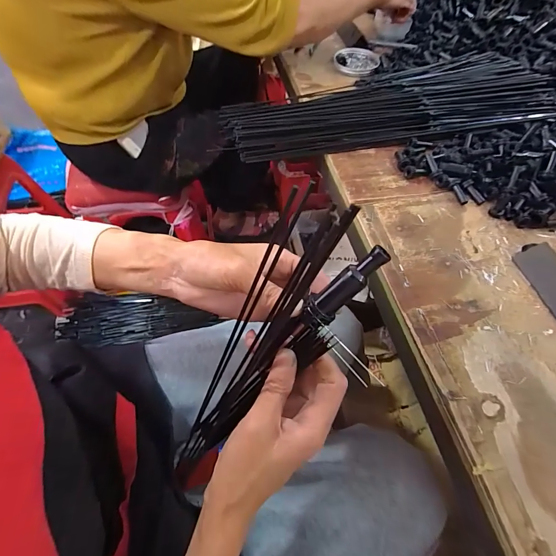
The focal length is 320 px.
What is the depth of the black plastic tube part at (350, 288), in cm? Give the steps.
Edges: (382, 247), (312, 318)
Actual span ≈ 6.8 cm
Apparent span = √((382 − 312)² + (318 − 247)²) = 100 px
Distance from the camera = focal length × actual span ÷ apparent span = 320 × 6.8 ÷ 100 = 21.8 cm
